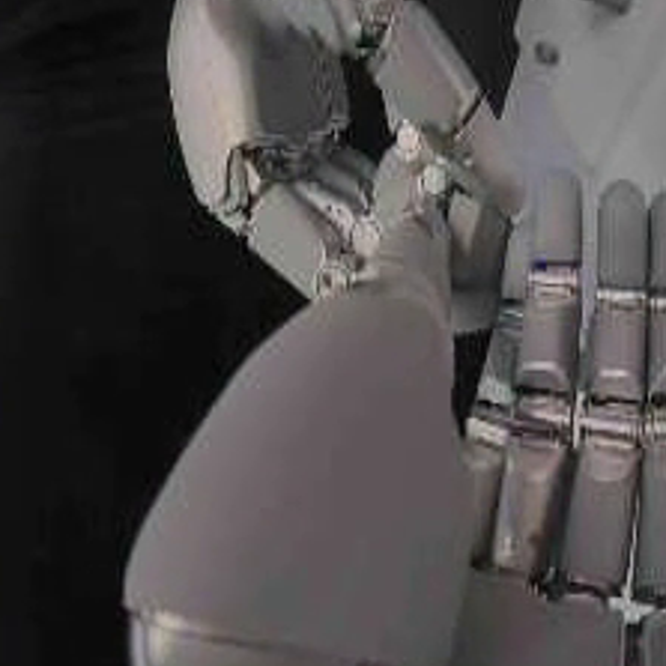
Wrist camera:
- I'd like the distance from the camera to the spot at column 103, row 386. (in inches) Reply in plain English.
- The spot at column 103, row 386 has a depth from the camera of 29.4 inches.
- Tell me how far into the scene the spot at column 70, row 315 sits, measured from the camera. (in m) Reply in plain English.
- The spot at column 70, row 315 sits 0.819 meters from the camera.
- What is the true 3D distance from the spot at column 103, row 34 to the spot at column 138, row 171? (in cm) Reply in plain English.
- The spot at column 103, row 34 and the spot at column 138, row 171 are 51.3 centimeters apart.
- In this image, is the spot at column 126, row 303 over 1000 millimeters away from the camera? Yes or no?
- no
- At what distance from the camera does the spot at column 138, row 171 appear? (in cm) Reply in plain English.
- The distance from the camera to the spot at column 138, row 171 is 100.0 centimeters.
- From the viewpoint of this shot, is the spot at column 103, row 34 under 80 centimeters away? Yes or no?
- no
